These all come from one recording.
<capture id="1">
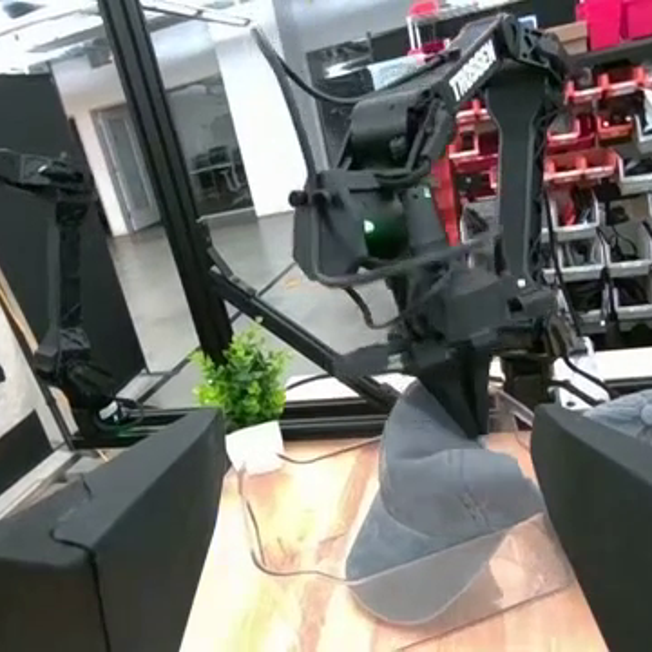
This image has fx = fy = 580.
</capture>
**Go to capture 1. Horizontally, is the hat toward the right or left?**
right

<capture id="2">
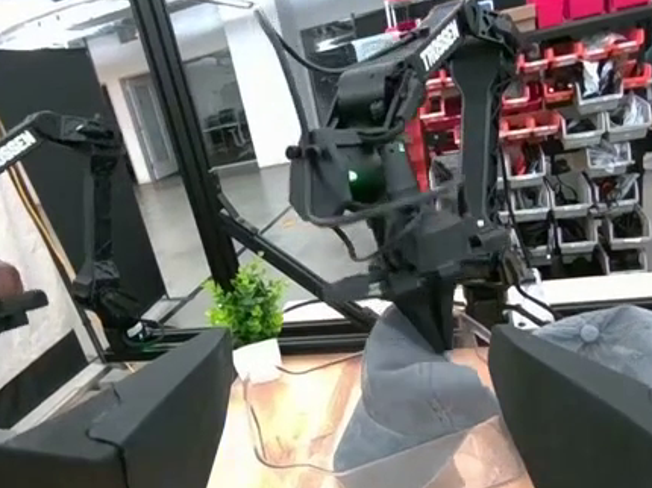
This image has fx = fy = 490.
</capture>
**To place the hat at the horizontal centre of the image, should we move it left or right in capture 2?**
left

